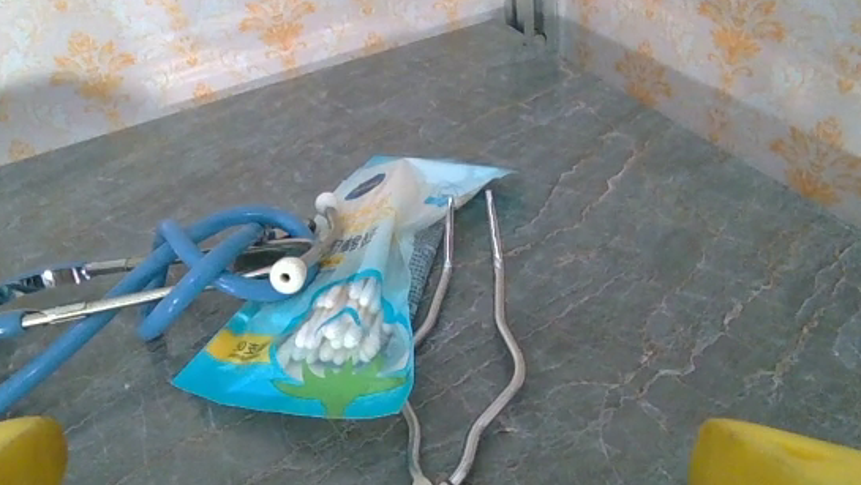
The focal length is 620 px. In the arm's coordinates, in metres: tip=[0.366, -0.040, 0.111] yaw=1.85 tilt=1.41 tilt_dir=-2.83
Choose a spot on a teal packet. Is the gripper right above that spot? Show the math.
Teal packet: at (324, 353)
Spot straight below the gripper: below the image
Offset right in the image ≈ -0.035 m
Offset up in the image ≈ 0.094 m
Image right, in the arm's axes = (cos(yaw), sin(yaw)) = (cos(1.85), sin(1.85)) = (-0.276, 0.961)
Image up, in the arm's axes = (-sin(yaw), cos(yaw)) = (-0.961, -0.276)
Move = offset right * image right + offset up * image up = -0.035 * (-0.276, 0.961) + 0.094 * (-0.961, -0.276) = (-0.081, -0.060) m
Target = tip + move = (0.366, -0.040) + (-0.081, -0.060) = (0.285, -0.100) m
Length of the move = sqrt((-0.081)^2 + (-0.060)^2) = 0.101 m
Lined up (within 0.02 m)? 0.101 >= 0.02, so no
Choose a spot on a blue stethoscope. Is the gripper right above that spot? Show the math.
Blue stethoscope: at (176, 245)
Spot straight below the gripper: below the image
Offset right in the image ≈ -0.093 m
Offset up in the image ≈ 0.138 m
Image right, in the arm's axes = (cos(yaw), sin(yaw)) = (cos(1.85), sin(1.85)) = (-0.276, 0.961)
Image up, in the arm's axes = (-sin(yaw), cos(yaw)) = (-0.961, -0.276)
Move = offset right * image right + offset up * image up = -0.093 * (-0.276, 0.961) + 0.138 * (-0.961, -0.276) = (-0.107, -0.127) m
Target = tip + move = (0.366, -0.040) + (-0.107, -0.127) = (0.259, -0.167) m
Length of the move = sqrt((-0.107)^2 + (-0.127)^2) = 0.166 m
Lined up (within 0.02 m)? 0.166 >= 0.02, so no
